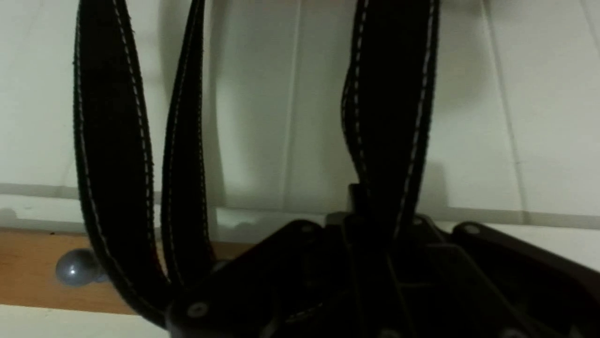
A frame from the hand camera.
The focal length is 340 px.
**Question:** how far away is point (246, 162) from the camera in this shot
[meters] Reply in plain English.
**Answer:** 0.252 meters or so.

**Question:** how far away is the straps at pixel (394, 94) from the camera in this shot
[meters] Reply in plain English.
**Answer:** 0.121 meters or so.

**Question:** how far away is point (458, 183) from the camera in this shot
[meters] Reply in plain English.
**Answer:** 0.247 meters or so.

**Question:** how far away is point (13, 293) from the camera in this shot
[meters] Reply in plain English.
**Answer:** 0.198 meters or so.

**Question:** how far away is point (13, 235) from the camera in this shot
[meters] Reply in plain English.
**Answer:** 0.209 meters or so.

